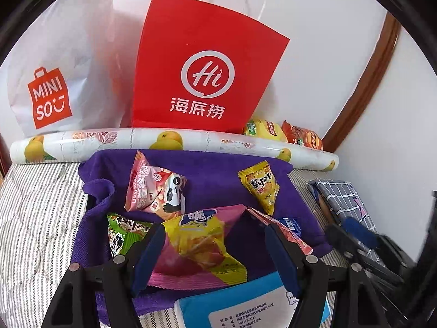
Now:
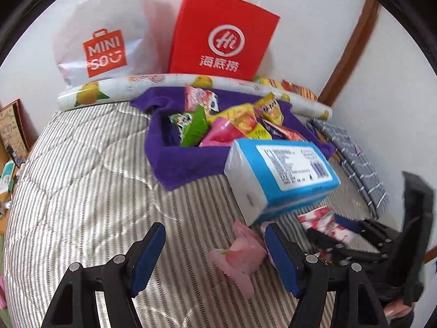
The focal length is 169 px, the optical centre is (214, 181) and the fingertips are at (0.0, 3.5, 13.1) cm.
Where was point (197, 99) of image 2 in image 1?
[146, 187]
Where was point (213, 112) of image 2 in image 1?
[170, 208]
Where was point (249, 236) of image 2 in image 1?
out of view
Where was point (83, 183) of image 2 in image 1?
[28, 289]
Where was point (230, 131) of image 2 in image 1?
[182, 266]
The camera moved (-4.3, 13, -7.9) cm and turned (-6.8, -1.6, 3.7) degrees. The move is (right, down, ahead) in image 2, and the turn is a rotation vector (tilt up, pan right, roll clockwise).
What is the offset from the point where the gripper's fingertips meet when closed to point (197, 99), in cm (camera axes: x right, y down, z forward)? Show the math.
Same point in image 1: (146, 187)
Lens distortion: too large to triangulate
Depth by eye ≈ 26.4 cm
Right of the camera ≈ -2.9 cm
Down from the camera ≈ -14.1 cm
From the fingertips = (right, down, depth) − fingertips = (-2.9, -14.1, 26.4) − (0.0, 3.5, 13.1) = (-2.9, -17.6, 13.3) cm
If I closed now, would that point be between the fingertips? no
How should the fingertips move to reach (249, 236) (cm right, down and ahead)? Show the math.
Same point in image 1: out of view, so can't triangulate
Depth by eye ≈ 15.5 cm
Right of the camera ≈ 3.4 cm
Down from the camera ≈ 5.2 cm
From the fingertips = (right, down, depth) − fingertips = (3.4, 5.2, 15.5) − (0.0, 3.5, 13.1) = (3.4, 1.7, 2.4) cm
If I closed now, would that point be between the fingertips? no
